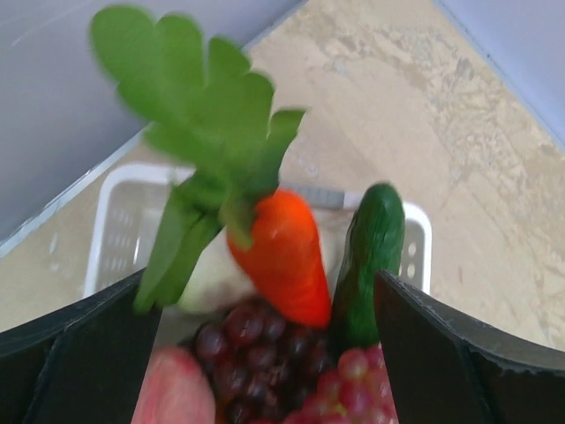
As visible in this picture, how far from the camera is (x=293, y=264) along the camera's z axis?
18.3 cm

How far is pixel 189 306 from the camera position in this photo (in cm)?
24.9

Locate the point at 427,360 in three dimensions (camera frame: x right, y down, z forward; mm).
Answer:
(36, 36, 92)

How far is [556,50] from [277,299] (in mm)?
366

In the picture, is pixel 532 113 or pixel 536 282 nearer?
pixel 536 282

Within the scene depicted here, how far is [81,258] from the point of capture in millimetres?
282

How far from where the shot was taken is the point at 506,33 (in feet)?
1.255

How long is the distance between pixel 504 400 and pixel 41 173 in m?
0.300

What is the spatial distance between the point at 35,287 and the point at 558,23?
492mm

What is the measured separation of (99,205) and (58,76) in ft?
0.234

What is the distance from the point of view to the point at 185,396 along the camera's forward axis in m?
0.204

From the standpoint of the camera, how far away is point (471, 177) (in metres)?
0.372

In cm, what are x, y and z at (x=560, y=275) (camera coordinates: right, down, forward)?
(28.3, 6.4, 38.1)

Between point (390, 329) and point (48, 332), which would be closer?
point (48, 332)

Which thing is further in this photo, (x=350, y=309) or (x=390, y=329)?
(x=350, y=309)

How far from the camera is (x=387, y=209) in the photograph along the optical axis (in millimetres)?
212

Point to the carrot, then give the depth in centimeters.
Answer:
(287, 256), 17.8 centimeters

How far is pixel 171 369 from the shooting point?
0.690ft
